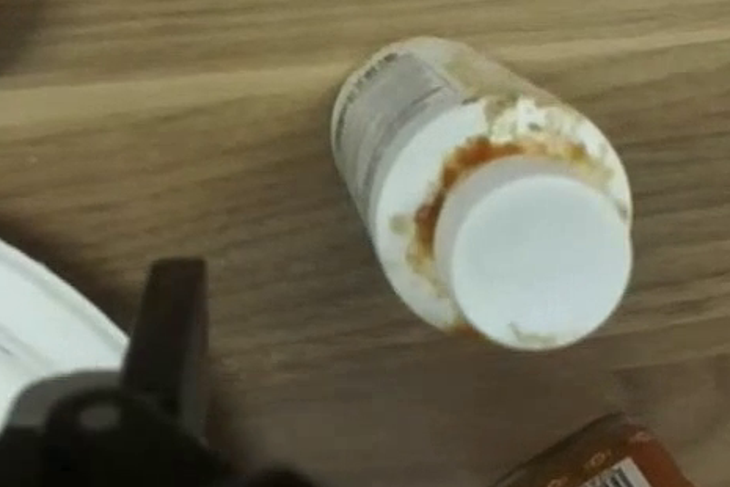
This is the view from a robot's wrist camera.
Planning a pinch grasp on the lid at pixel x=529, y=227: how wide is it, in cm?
approx. 2.7 cm

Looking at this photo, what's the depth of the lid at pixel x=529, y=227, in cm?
approx. 16.5 cm

